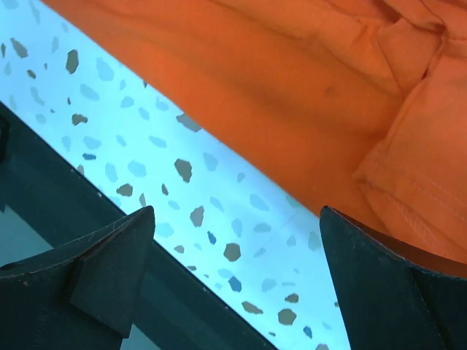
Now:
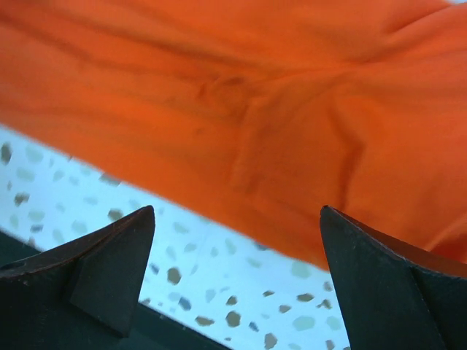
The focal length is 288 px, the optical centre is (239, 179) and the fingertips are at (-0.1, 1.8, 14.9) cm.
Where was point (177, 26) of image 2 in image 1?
out of view
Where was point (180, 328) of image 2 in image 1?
[222, 306]
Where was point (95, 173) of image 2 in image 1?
[173, 110]
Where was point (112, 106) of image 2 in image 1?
[218, 27]
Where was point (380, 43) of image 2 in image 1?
out of view
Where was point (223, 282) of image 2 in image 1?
[290, 276]
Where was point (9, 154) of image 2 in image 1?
[75, 64]
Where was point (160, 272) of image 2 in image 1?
[217, 243]
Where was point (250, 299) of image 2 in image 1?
[314, 303]
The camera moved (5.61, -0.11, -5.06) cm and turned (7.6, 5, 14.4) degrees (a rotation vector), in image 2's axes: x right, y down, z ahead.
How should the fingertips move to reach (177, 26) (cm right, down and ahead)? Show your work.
In image 1: out of view, so can't triangulate
Estimated depth ≈ 20.4 cm
Right of the camera ≈ -4.4 cm
Down from the camera ≈ -11.0 cm
Offset = (right, down, depth) - fingertips = (-4.4, -11.0, 20.4) - (-0.1, 1.8, 14.9) = (-4.3, -12.8, 5.5) cm
Between the fingers? no
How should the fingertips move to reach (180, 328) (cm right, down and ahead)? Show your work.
In image 1: (222, 306)
Lens distortion: small
Corrected for the turn = (222, 306) rotated by (-7.6, -5, -14.4) degrees = (234, 359)
Shift in x = 234 - 180 = 54 px
Pixels from centre = 234 - 239 = -5 px
Depth = (focal length * move right - pixels from centre * move ahead) / shift = (288 * 5.61 - (-5) * (-5.06)) / 54 = (1615.68 - 25.3) / 54 = 1590.38 / 54 = 29.5 cm
Right of the camera ≈ -6.1 cm
Down from the camera ≈ 15.5 cm
Offset = (right, down, depth) - fingertips = (-6.1, 15.5, 29.5) - (-0.1, 1.8, 14.9) = (-6.0, 13.7, 14.6) cm
Between the fingers? no
